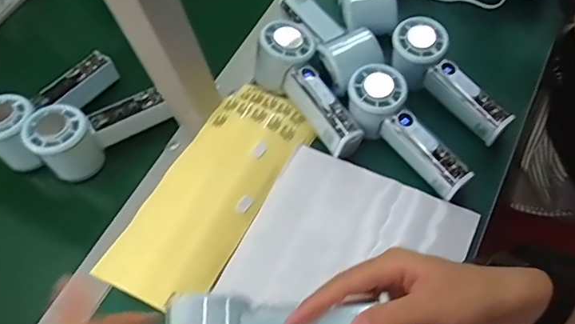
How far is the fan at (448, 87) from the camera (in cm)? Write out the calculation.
Edges: (399, 23), (494, 141)
Physical span ≈ 15.9 cm
Apparent span = √((494 - 399)² + (141 - 23)²) = 151 px
Focal length ≈ 470 px
Depth = focal length × physical span / apparent span = 470 × 15.9 / 151 = 49.5 cm
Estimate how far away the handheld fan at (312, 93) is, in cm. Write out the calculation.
Edges: (259, 35), (364, 134)
Physical span ≈ 15.0 cm
Apparent span = √((364 - 259)² + (134 - 35)²) = 144 px
Depth = focal length × physical span / apparent span = 470 × 15.0 / 144 = 49.0 cm
